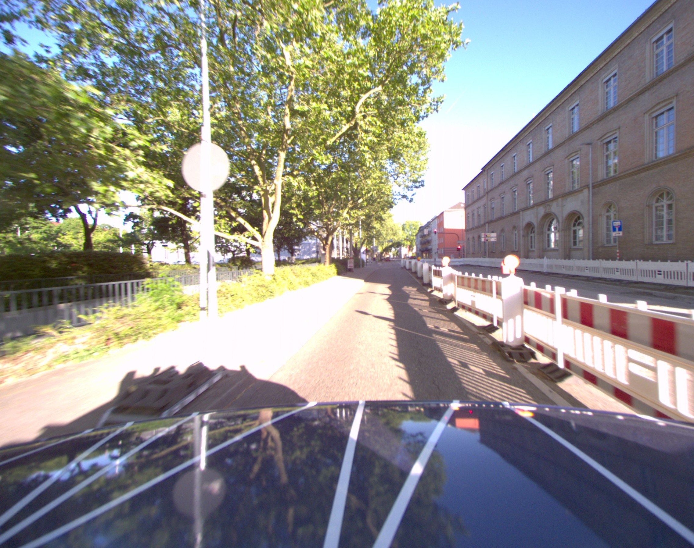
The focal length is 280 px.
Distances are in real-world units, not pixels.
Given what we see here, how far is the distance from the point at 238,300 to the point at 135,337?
3450mm

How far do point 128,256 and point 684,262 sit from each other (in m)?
25.3

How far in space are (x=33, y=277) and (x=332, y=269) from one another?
15.5 m

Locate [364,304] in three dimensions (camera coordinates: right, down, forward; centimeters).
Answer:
(72, 111, 1049)

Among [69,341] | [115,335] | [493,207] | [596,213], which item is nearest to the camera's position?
[115,335]

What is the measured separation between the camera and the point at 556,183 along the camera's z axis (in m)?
21.3

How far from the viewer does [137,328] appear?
5.45 m

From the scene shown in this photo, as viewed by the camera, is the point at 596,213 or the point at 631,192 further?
the point at 596,213

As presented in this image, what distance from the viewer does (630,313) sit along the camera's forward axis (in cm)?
740

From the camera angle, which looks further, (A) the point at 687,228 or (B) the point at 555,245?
(B) the point at 555,245

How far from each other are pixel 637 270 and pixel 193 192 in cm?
1772

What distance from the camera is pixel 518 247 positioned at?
2878 cm

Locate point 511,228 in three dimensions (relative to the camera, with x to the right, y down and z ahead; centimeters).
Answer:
(1865, -512, 2995)

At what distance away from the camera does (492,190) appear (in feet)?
115

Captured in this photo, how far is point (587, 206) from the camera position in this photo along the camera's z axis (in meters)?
17.8

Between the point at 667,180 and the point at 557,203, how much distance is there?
9088 millimetres

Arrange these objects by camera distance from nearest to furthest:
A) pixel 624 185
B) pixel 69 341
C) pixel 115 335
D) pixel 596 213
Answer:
pixel 115 335
pixel 69 341
pixel 624 185
pixel 596 213

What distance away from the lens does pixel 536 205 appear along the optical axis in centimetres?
2400

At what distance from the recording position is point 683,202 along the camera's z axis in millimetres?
11739

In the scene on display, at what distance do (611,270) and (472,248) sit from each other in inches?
1319

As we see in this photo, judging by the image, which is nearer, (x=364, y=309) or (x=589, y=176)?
(x=364, y=309)

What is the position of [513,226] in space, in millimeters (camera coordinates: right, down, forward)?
(18556, -5273, 29429)

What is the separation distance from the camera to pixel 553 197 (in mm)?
21902
